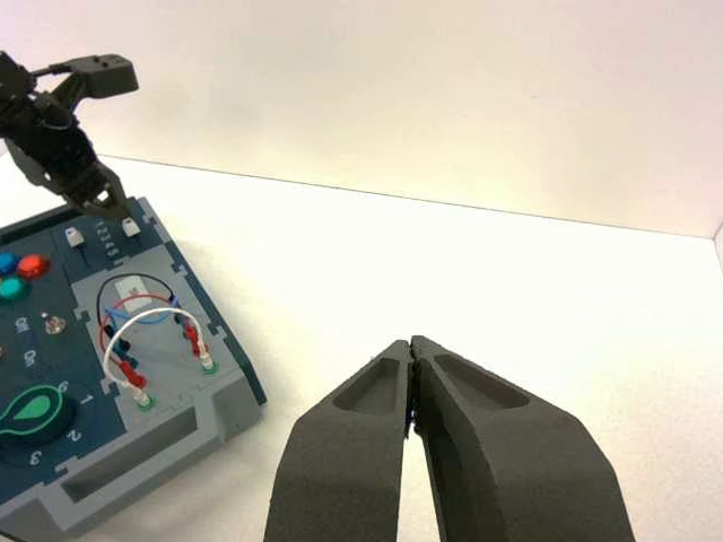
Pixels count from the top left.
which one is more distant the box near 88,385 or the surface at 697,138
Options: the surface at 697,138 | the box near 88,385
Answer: the surface at 697,138
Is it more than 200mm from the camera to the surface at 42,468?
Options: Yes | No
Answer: Yes
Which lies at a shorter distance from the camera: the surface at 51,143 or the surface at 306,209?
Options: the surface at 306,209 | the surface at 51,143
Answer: the surface at 51,143
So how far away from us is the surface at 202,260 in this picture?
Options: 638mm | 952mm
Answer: 638mm
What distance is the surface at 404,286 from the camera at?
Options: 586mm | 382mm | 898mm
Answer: 586mm
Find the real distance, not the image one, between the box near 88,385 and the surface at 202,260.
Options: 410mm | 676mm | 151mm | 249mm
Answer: 249mm
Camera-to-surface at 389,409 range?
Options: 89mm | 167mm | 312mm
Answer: 89mm
